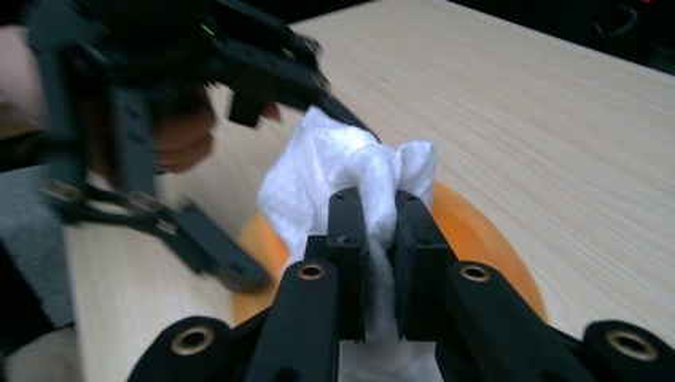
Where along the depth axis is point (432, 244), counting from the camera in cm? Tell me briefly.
The distance between the lens and point (432, 244) is 7.0 cm.

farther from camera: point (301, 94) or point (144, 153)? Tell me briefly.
Seen from the camera, of point (301, 94) and point (144, 153) the further one is point (301, 94).

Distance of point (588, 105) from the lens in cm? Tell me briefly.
The distance from the camera to point (588, 105) is 34.9 cm.

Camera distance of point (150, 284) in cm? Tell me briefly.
The depth of point (150, 284) is 23.1 cm.

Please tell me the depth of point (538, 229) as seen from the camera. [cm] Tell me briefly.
The range from the camera to point (538, 229) is 24.6 cm.

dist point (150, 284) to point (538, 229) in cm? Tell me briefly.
Point (538, 229) lies at a distance from point (150, 284) of about 27.2 cm.

